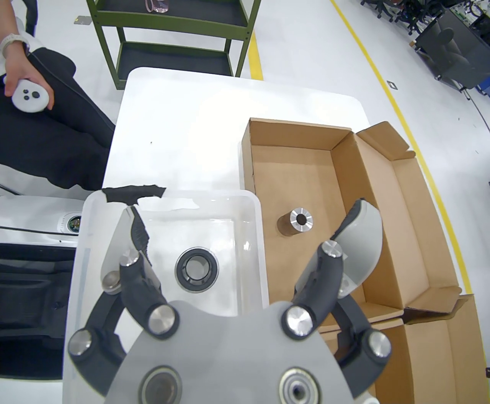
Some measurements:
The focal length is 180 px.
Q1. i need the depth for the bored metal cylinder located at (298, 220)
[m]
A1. 0.288 m

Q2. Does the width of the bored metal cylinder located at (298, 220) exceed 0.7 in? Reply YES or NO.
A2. YES

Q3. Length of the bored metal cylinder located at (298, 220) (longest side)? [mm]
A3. 59 mm

